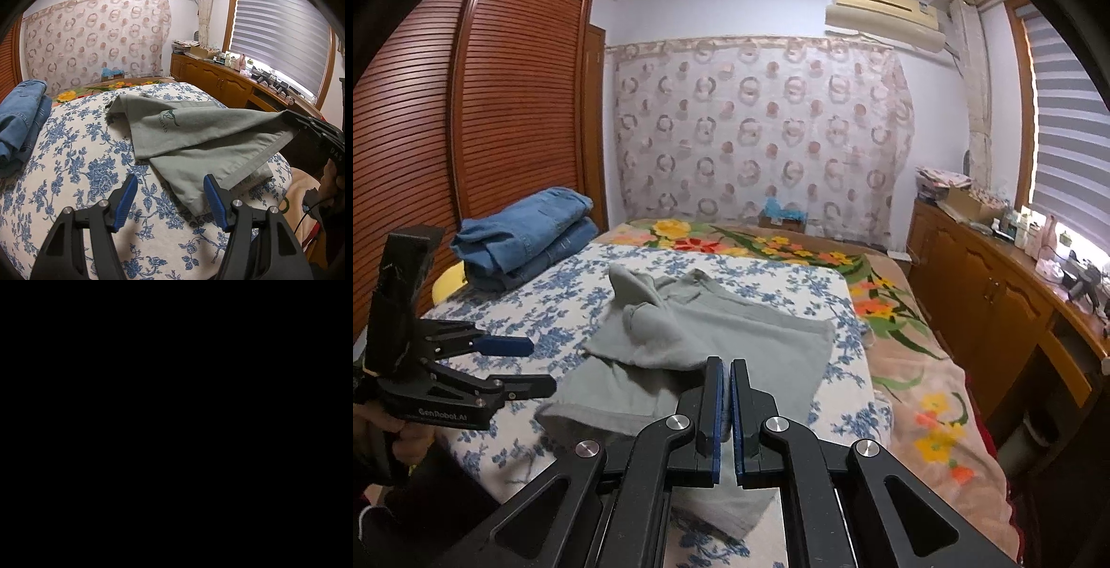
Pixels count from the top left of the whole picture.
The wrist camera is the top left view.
Depth-wise, which is further back, the point at <251, 119> or the point at <80, 65>? Use a full sentence. Checking the point at <251, 119> against the point at <80, 65>, the farther from the camera turns out to be the point at <80, 65>.
depth check: the point at <92, 82> vs the bed seen at <76, 172>, which is farther
Use a full sentence. Of the point at <92, 82> and the bed seen at <76, 172>, the one farther from the camera is the point at <92, 82>.
How far away from the viewer does the grey pants seen at <194, 137> sit, in centimetres? Use a full sentence. The grey pants seen at <194, 137> is at a depth of 18.0cm.
Does the camera see the point at <255, 214> at a greater distance than the point at <149, 67>? True or false? false
Please identify which of the point at <256, 44> and the point at <262, 192> is nearest the camera. Use a full sentence. The point at <256, 44> and the point at <262, 192> differ in depth, and the closer of them is the point at <262, 192>.
Give the 3D distance separating the grey pants seen at <194, 137> and the bed seen at <76, 172>. Measure in centimetres. Use a full sentence. The bed seen at <76, 172> lies at a distance from the grey pants seen at <194, 137> of about 18.2cm.
